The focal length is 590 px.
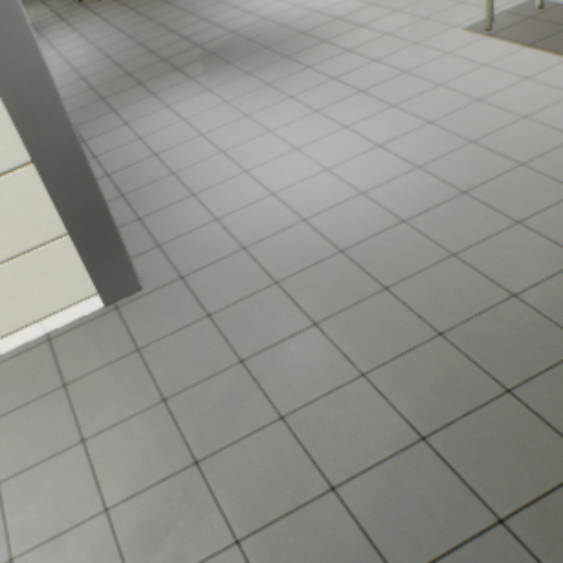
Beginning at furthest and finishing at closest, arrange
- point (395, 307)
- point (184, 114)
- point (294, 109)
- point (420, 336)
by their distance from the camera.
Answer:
point (184, 114) > point (294, 109) > point (395, 307) > point (420, 336)

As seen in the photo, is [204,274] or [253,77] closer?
[204,274]

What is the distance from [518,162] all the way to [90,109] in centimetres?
484

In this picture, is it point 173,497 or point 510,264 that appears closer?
point 173,497

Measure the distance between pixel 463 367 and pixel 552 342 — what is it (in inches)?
18.7

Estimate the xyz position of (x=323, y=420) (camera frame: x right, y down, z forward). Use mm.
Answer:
(206, 724, 2971)

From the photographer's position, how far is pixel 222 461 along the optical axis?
113 inches

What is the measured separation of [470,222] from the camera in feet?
13.3

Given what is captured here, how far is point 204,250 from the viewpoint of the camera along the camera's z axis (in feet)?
14.2

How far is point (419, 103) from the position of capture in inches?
217

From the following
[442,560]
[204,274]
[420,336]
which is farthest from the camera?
[204,274]

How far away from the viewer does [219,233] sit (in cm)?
447

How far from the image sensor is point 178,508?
106 inches

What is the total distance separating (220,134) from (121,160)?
100 cm

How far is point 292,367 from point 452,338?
2.88 feet

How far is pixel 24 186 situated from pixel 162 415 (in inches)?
61.6

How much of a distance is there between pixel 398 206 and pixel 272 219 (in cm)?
92

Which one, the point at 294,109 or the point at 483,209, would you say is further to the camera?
the point at 294,109

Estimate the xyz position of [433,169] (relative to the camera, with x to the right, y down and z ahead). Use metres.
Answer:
(1.11, -0.81, 4.63)

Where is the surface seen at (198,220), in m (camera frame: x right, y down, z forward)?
(-0.67, -0.46, 4.67)

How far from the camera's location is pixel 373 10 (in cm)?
767

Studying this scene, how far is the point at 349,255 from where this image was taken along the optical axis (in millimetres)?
3993

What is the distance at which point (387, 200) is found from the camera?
4.42 m
